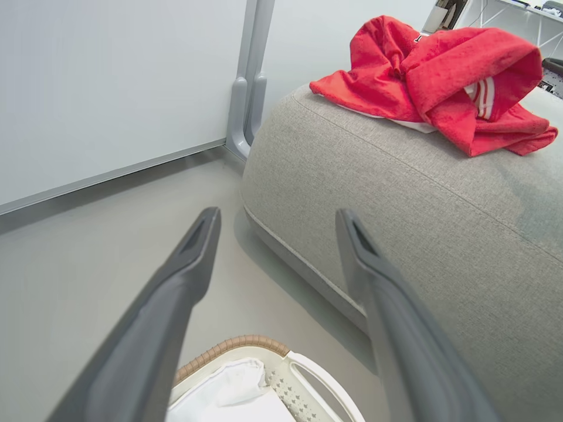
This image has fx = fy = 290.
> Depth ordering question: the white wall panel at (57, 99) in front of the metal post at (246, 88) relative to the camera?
Yep
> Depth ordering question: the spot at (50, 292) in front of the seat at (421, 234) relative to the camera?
Nope
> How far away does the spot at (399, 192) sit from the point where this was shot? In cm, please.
33.7 centimeters
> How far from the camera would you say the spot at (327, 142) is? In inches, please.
14.8 inches
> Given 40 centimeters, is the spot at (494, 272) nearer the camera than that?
Yep
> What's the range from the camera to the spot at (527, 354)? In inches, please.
12.0 inches
